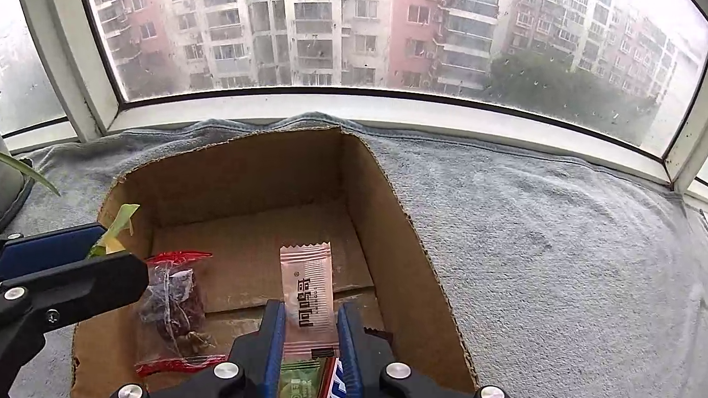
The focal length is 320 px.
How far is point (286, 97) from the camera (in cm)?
30.7
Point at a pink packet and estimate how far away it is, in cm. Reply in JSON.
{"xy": [304, 264], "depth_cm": 12.5}
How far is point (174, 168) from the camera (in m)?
0.195
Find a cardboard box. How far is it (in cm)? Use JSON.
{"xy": [235, 200], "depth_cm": 22.3}
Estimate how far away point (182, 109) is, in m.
0.315
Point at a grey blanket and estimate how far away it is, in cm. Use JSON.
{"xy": [576, 271], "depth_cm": 18.6}
